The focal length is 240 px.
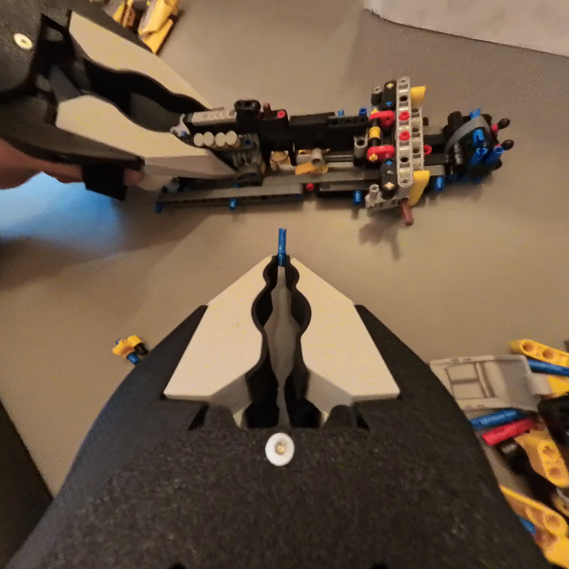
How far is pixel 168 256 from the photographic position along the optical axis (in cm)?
18.8

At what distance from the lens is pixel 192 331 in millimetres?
84

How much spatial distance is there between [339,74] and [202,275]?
200mm

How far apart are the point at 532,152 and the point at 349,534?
220 millimetres

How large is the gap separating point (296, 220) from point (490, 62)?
0.587ft

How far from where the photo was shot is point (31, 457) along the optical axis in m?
0.168

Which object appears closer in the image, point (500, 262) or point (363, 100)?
point (500, 262)

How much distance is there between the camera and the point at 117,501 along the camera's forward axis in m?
0.043

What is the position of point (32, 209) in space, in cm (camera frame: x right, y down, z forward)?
(-25.0, -7.5, 23.7)

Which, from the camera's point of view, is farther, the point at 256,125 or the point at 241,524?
the point at 256,125

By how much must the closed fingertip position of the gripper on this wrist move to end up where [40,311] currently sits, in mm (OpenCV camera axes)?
(-205, 38, 49)

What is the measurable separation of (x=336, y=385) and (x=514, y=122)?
211mm

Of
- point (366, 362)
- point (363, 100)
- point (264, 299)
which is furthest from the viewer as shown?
point (363, 100)

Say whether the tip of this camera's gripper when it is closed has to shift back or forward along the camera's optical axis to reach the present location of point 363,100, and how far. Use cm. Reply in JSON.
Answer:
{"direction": "forward", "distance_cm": 3.4}

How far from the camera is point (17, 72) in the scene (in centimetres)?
11.4

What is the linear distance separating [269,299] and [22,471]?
0.696ft

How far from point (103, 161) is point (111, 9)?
0.340 m

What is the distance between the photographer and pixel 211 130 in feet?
0.528

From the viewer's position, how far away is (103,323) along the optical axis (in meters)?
0.185

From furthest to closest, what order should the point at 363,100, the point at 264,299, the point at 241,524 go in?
the point at 363,100 → the point at 264,299 → the point at 241,524

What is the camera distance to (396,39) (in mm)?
195

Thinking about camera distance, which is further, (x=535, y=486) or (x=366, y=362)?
(x=535, y=486)

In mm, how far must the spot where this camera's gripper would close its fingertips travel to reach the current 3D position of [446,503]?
126

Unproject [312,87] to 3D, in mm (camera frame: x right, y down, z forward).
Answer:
(23, -166, 201)

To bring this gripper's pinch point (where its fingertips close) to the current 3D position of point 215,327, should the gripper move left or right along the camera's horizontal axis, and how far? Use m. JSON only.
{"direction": "left", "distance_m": 0.024}

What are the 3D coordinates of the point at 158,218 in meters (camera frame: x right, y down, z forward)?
(-0.106, -0.055, 0.200)

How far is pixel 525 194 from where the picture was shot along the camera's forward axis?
144 millimetres
